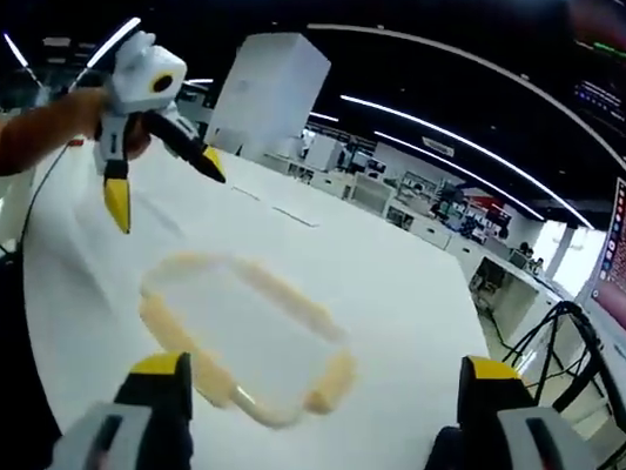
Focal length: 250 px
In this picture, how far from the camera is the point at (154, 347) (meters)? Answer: 0.152 m
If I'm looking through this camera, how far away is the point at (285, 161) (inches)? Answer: 115.0 in
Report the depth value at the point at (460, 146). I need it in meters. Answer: 4.471 m
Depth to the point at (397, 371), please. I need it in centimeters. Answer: 22.3 cm
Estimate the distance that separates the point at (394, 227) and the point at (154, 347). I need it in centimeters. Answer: 103.1 cm
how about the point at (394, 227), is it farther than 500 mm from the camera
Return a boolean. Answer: true
